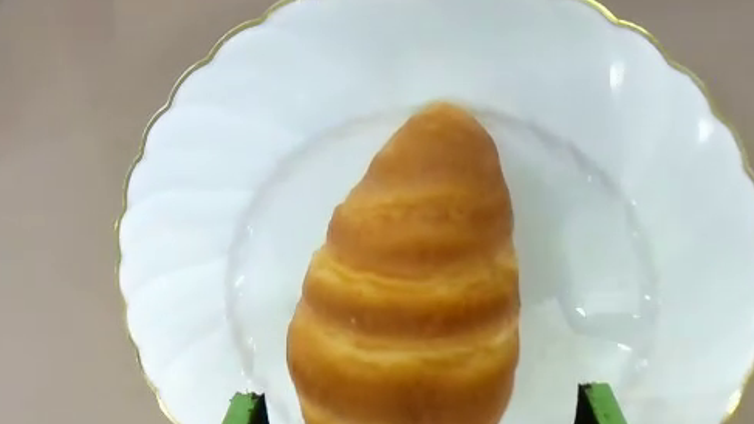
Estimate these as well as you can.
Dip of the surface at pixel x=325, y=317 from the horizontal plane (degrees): 44
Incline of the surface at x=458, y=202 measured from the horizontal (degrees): 21
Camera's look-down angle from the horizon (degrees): 68
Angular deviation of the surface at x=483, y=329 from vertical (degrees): 51
